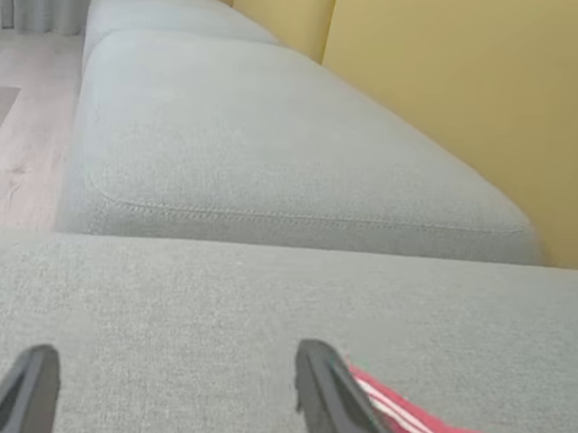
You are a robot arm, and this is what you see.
Seen from the camera, the surface at (230, 321) lies at a depth of 35 centimeters.
From the lens, the surface at (507, 431) is about 31 centimeters away.
The distance from the camera to the surface at (41, 7) minus the distance to the surface at (6, 117) comes out to 158 centimeters.
The surface at (6, 117) and the surface at (507, 431) sit about 197 centimeters from each other.
Out of the surface at (312, 50) and the surface at (487, 44), the one further from the camera is the surface at (312, 50).
The surface at (477, 169) is at a depth of 98 centimeters.
